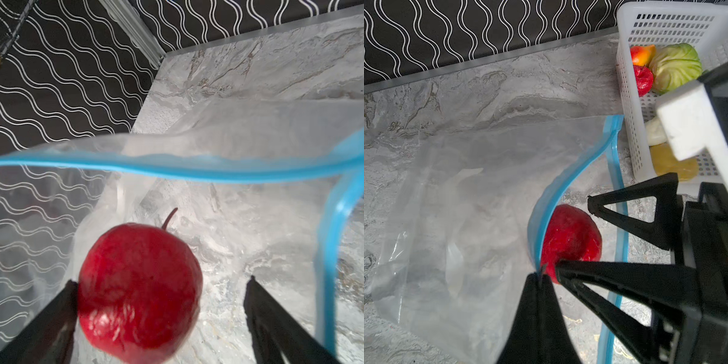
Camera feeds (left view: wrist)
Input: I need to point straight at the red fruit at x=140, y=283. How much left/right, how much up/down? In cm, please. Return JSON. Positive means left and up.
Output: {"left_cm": 0.8, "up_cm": 1.7}
